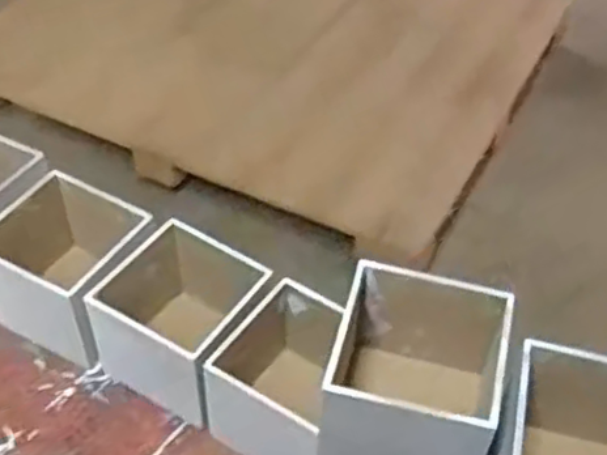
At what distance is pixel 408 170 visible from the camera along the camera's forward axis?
1.563m

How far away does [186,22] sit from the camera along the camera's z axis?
1.877 meters

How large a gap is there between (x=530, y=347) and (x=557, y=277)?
1.115 metres

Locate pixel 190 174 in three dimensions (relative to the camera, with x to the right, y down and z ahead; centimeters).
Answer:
(-21.6, -10.1, 162.2)

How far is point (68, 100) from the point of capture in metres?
1.774

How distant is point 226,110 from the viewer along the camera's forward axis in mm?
1721

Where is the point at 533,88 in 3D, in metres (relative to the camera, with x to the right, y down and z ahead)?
(0.494, -0.301, 1.756)

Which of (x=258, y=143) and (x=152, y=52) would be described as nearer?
(x=258, y=143)

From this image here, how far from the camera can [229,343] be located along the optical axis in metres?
0.665

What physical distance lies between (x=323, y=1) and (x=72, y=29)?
552 millimetres

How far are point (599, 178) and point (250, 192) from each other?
0.711 metres

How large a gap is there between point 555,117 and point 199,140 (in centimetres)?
73.8

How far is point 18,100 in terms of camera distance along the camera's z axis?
178.2cm

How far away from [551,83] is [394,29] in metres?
0.389

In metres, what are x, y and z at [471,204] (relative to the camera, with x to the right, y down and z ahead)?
(0.345, -0.047, 1.675)

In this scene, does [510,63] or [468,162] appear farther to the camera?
[510,63]

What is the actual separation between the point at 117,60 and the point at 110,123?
0.186 meters

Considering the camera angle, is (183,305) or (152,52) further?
(152,52)

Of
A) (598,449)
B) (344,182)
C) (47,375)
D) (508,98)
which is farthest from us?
(508,98)

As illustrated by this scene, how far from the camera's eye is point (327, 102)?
1698 millimetres

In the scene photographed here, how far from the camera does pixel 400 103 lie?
5.633 feet

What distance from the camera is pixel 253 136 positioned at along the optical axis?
1674 millimetres

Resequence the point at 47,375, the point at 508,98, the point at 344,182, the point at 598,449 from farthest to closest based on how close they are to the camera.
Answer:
1. the point at 508,98
2. the point at 344,182
3. the point at 47,375
4. the point at 598,449
